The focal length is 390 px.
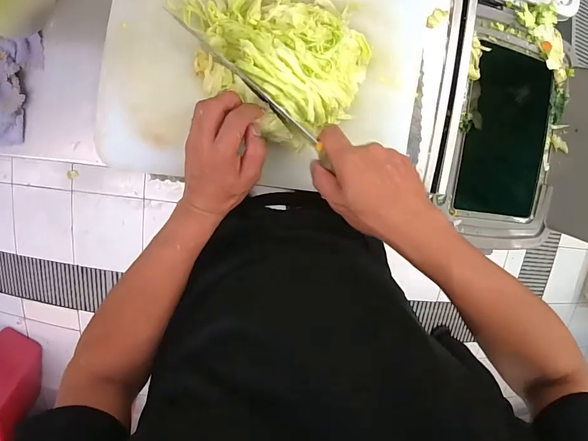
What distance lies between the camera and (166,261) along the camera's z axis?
0.388 metres

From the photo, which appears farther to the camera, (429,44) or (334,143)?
(429,44)

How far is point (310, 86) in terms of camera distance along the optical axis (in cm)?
39.4

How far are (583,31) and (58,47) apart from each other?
79.24 inches

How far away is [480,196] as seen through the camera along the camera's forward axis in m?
0.948

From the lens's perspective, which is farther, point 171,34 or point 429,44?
point 429,44

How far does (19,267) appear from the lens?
1351 mm

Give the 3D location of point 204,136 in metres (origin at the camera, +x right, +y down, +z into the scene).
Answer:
(-0.090, -0.084, 0.383)

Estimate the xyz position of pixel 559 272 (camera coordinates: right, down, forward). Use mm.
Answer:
(1295, 263, 1586)

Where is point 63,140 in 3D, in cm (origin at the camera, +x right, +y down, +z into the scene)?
(-31.5, -10.7, 45.9)

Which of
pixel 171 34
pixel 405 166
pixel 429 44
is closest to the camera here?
pixel 405 166

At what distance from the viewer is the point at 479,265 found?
12.73 inches

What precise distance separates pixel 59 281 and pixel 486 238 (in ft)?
4.957

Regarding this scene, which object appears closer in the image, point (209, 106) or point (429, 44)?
point (209, 106)

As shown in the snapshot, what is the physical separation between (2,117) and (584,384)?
2.420ft

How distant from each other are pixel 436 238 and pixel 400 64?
0.788 feet

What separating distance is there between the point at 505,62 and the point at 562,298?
1.375 meters

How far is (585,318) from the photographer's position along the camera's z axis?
6.116 feet

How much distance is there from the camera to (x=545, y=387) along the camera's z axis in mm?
284

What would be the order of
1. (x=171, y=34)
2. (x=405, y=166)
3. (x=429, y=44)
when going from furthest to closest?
(x=429, y=44) → (x=171, y=34) → (x=405, y=166)

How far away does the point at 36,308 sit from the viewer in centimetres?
137.3

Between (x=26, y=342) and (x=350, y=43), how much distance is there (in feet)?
5.796

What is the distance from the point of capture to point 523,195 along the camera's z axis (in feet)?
2.579
